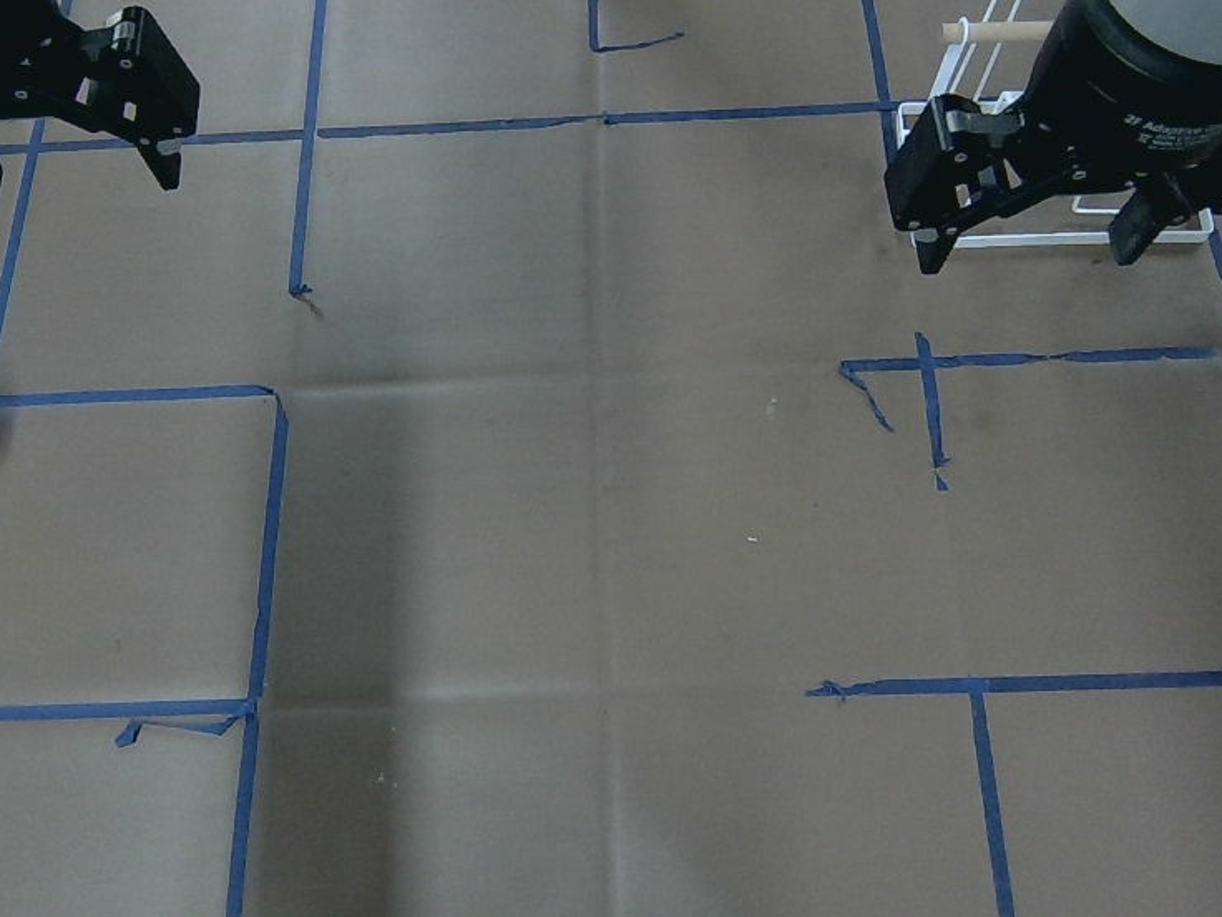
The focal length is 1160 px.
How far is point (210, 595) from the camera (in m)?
0.832
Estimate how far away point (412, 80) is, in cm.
101.1
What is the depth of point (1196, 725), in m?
0.758
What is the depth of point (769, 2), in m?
1.033
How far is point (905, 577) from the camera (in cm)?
80.9
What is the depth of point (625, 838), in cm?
74.8
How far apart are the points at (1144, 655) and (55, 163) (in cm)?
93.2
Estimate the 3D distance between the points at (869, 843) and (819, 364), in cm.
33.7
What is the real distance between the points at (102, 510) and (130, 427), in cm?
6.8
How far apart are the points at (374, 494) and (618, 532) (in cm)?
18.3
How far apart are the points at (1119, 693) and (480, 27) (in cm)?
73.9
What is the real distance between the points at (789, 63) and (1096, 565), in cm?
47.8
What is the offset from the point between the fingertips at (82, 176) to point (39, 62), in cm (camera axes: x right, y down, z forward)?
2.1, -3.1, -9.4
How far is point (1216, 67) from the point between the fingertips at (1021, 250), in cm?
17.2
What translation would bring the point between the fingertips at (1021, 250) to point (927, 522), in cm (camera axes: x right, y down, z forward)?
4.1, 15.9, 28.2
